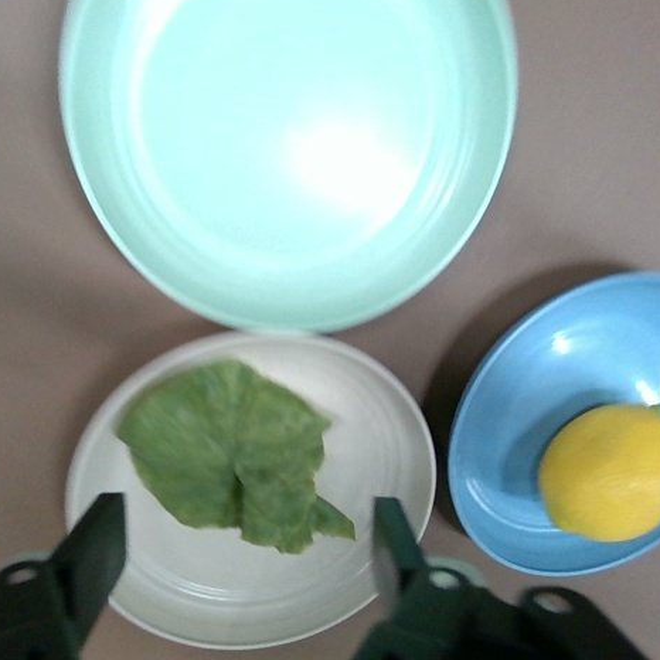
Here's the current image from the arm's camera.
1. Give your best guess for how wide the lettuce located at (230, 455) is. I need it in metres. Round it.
I'd put it at 0.10 metres.
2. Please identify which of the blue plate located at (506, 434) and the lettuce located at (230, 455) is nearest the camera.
Looks like the lettuce.
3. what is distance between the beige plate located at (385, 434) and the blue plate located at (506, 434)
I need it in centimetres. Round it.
It's about 8 centimetres.
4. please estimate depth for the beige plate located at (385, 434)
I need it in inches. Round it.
I'd estimate 12 inches.
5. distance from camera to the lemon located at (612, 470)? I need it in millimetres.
It's roughly 294 millimetres from the lens.
